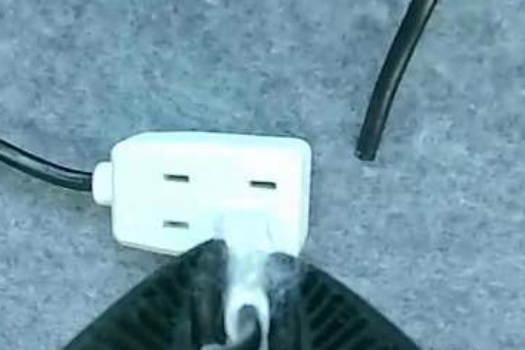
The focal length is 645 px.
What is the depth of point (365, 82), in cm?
16.4
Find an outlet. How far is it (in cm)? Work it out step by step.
Location: (208, 185)
Opposite edges: (92, 192), (310, 194)
Size in the image = sqrt((310 - 92)**2 + (194 - 192)**2) = 218 px
True size ~ 5.8 cm
Distance from the camera = focal length * true size / size in the image = 645 * 5.8 / 218 = 17.2 cm
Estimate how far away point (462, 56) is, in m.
0.159
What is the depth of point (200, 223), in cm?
16.2
